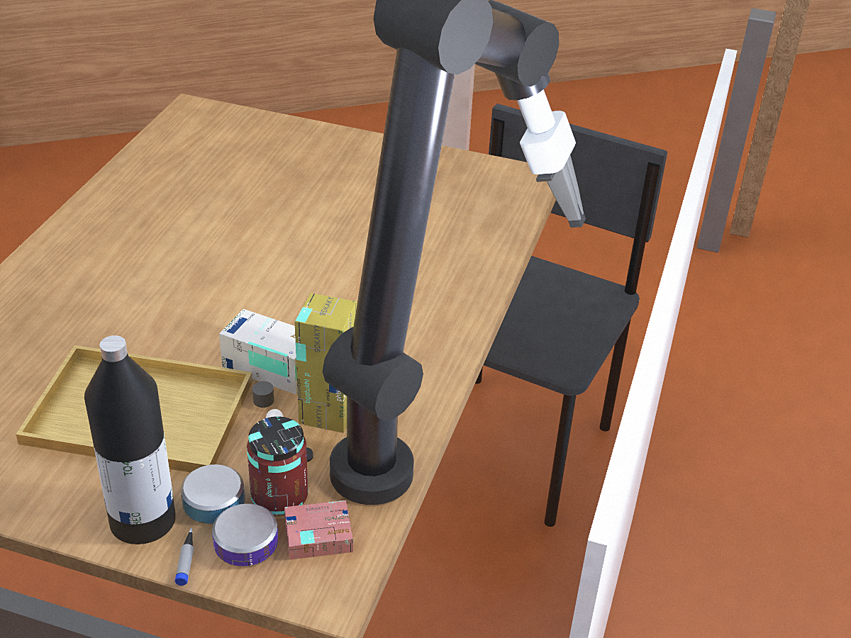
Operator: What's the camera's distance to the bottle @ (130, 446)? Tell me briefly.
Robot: 1.43 m from the camera.
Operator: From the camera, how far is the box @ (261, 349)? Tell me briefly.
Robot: It's about 1.75 m away.
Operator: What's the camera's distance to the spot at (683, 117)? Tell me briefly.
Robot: 4.46 m or so.
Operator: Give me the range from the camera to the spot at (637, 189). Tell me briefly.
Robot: It's 2.65 m away.
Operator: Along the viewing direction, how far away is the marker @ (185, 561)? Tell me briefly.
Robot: 1.50 m.
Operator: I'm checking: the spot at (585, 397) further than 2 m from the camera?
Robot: yep
